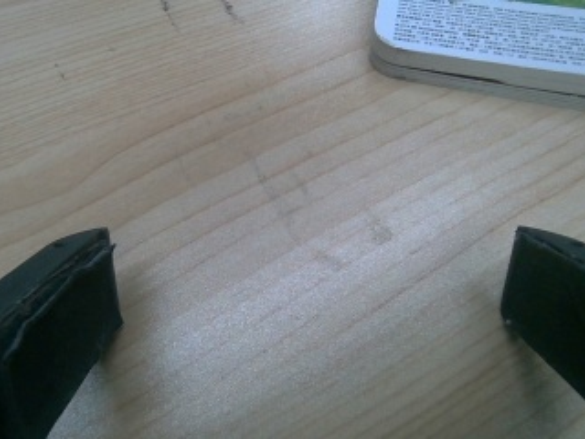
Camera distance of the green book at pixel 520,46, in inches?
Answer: Somewhere near 4.9in.
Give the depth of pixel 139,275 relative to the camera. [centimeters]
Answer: The depth is 9.8cm.
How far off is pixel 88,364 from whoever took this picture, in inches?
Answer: Maybe 2.9in.
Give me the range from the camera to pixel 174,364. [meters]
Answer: Somewhere near 0.090m.
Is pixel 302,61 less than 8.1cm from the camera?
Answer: No
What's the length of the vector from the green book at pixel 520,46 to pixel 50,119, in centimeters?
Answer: 14.6cm
